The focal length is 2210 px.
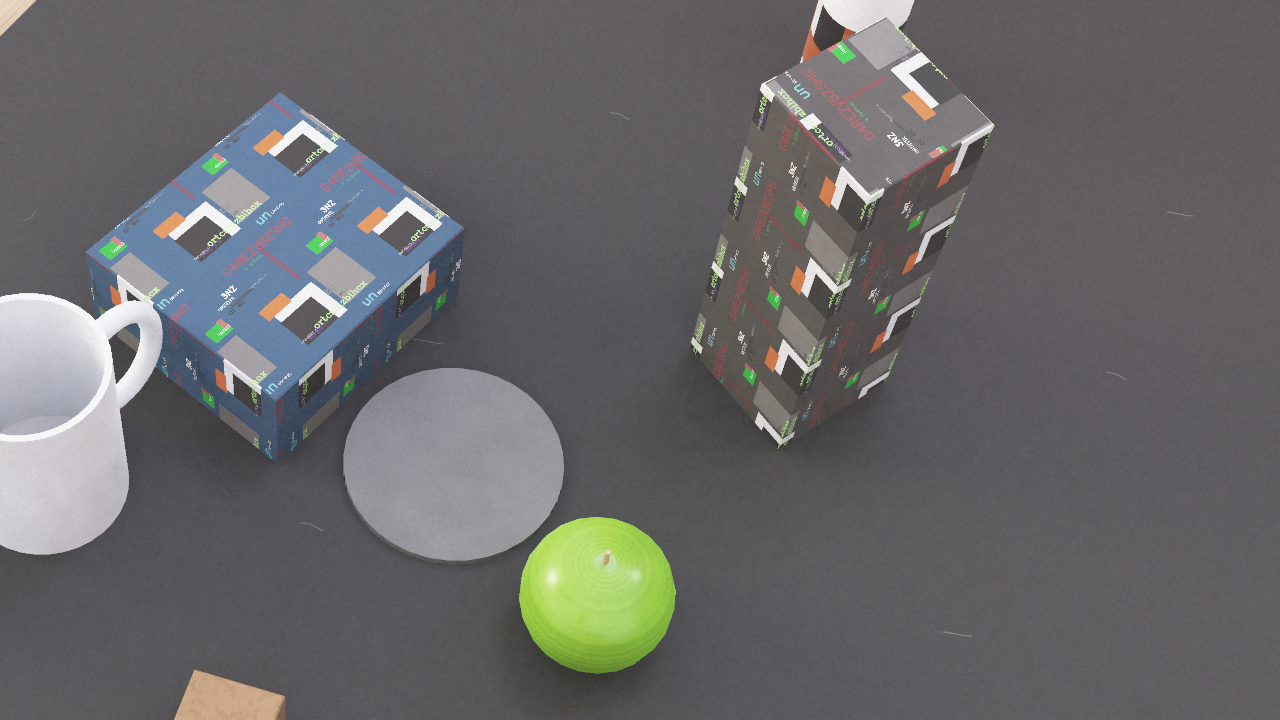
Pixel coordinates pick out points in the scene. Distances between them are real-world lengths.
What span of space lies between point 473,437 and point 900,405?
0.21m

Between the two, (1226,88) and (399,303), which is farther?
(1226,88)

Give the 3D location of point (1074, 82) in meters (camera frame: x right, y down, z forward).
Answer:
(0.242, -0.155, 1.232)

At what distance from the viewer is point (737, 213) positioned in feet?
3.28

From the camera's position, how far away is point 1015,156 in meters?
1.20

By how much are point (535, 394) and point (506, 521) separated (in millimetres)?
74

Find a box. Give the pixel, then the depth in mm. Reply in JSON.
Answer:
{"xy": [834, 227], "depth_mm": 938}

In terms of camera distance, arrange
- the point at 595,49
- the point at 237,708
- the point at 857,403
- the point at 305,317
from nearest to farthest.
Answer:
the point at 237,708
the point at 305,317
the point at 857,403
the point at 595,49

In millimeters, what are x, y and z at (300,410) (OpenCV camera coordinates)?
(-158, 23, 1025)

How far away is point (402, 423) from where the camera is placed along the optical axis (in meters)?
1.06

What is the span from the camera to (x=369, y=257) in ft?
3.41

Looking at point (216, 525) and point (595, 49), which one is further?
point (595, 49)

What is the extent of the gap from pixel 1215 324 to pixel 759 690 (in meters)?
0.33

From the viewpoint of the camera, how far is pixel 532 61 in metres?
1.19

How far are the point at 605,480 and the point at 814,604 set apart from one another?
0.12 m

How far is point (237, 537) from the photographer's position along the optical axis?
1.02 meters

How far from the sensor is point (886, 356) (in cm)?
108.0

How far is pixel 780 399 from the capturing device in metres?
1.05
